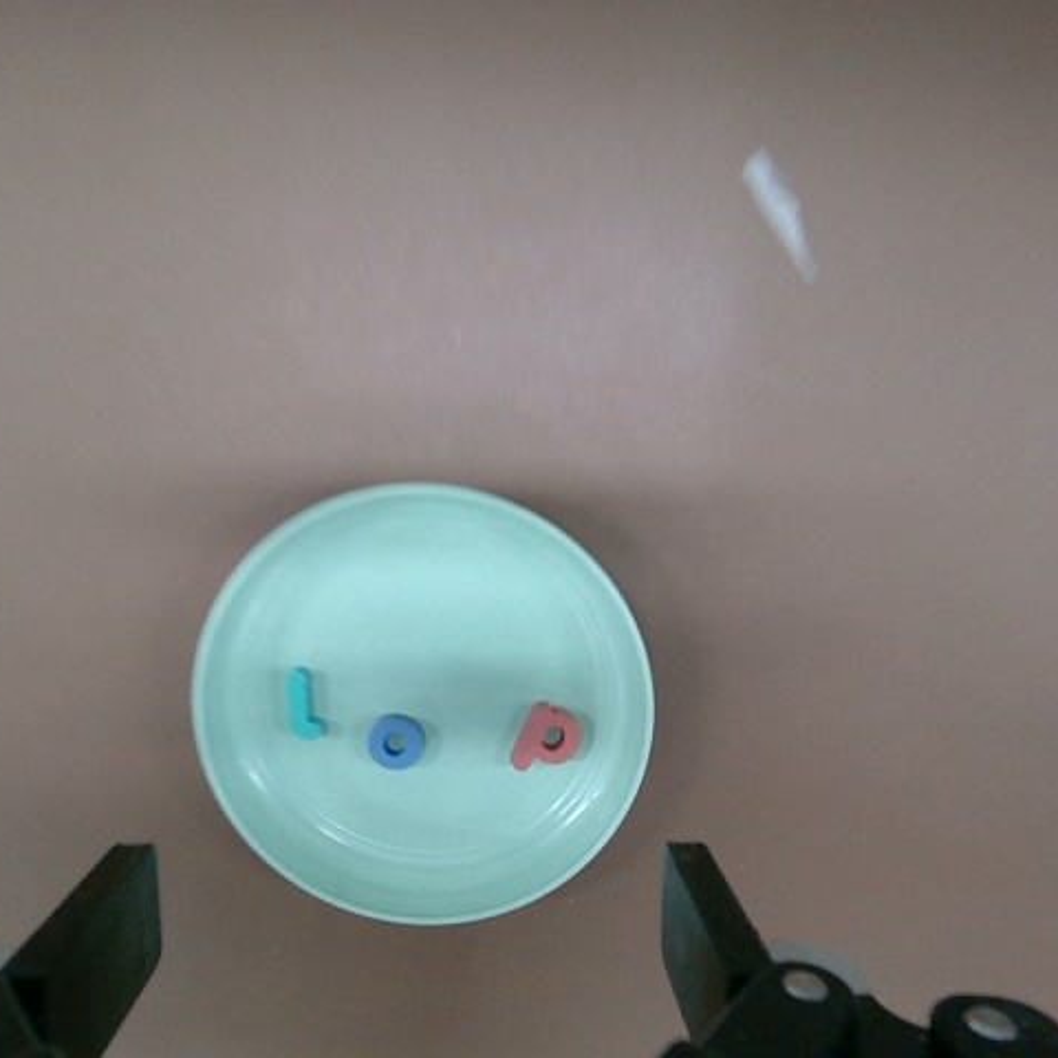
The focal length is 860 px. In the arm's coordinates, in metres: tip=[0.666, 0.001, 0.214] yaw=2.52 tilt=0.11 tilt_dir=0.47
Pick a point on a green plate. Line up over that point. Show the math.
Green plate: at (433, 605)
Where the gripper would land: (470, 586)
Offset right in the picture ≈ -0.016 m
Offset up in the picture ≈ -0.008 m
Picture right, in the arm's axes = (cos(yaw), sin(yaw)) = (cos(2.52), sin(2.52)) = (-0.813, 0.582)
Picture up, in the arm's axes = (-sin(yaw), cos(yaw)) = (-0.582, -0.813)
Move = offset right * picture right + offset up * picture up = -0.016 * (-0.813, 0.582) + (-0.008) * (-0.582, -0.813) = (0.018, -0.003) m
New position = tip + move = (0.666, 0.001) + (0.018, -0.003) = (0.684, -0.002) m
Length of the move = sqrt(0.018^2 + (-0.003)^2) = 0.018 m
Already lined up (within 0.02 m)? 0.018 < 0.02, so yes
